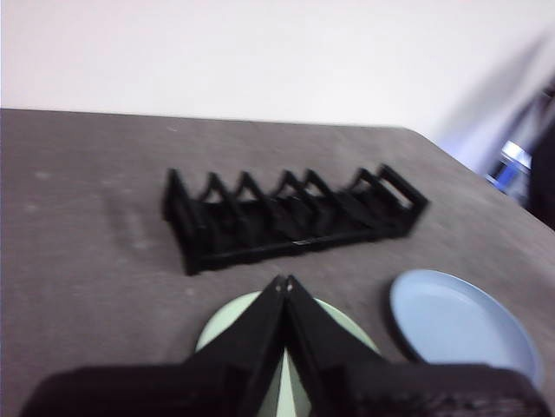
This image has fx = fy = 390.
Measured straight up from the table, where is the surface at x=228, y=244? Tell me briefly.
Its height is 1.2 in.
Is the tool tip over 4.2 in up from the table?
yes
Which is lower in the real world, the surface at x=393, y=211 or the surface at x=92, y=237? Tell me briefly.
The surface at x=92, y=237 is lower.
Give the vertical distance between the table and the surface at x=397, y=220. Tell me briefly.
Its height is 1.1 in.
